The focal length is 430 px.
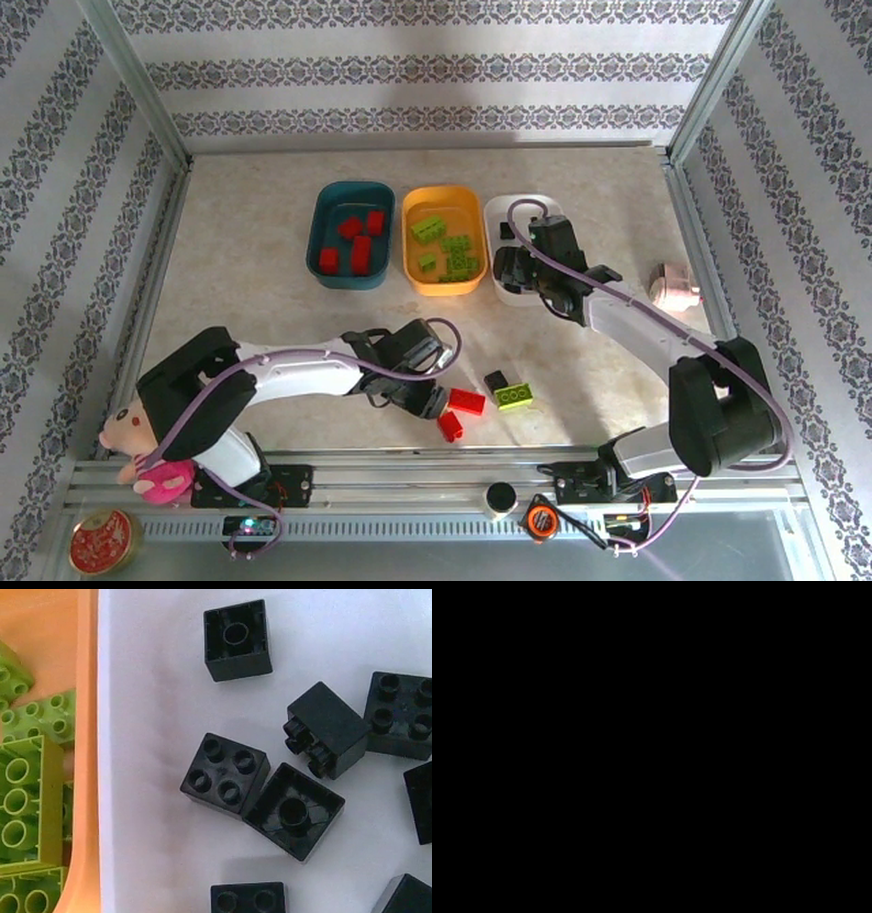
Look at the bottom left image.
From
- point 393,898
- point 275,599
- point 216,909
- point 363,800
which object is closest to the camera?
point 393,898

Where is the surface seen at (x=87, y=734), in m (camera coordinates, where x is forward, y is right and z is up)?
(0.172, -0.051, 0.006)

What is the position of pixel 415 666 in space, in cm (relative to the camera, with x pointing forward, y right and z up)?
(21.6, 9.7, 4.1)

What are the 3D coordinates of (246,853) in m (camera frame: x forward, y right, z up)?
(0.204, 0.014, -0.049)

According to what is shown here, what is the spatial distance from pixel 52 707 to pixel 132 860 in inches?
4.67

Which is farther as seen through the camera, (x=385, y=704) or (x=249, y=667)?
(x=249, y=667)

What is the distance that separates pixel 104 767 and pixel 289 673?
11.4 centimetres

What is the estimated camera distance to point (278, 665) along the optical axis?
234 millimetres

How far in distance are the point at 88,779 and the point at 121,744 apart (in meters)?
0.021

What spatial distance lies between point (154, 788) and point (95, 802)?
4.3cm

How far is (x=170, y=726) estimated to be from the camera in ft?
0.761

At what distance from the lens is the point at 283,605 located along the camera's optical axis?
0.246 meters

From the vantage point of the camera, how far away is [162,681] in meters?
0.239

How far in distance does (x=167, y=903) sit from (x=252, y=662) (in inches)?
4.81

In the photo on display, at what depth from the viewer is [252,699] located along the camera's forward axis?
0.231m

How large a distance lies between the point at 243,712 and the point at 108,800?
0.096 metres

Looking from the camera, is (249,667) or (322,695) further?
(249,667)

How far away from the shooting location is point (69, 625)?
0.913 feet

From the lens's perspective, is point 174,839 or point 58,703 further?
point 58,703

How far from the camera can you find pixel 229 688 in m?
0.236

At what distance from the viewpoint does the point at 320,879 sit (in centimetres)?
19.2

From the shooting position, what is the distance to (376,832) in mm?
194

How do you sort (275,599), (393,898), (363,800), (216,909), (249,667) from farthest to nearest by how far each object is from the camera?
(275,599) → (249,667) → (363,800) → (216,909) → (393,898)
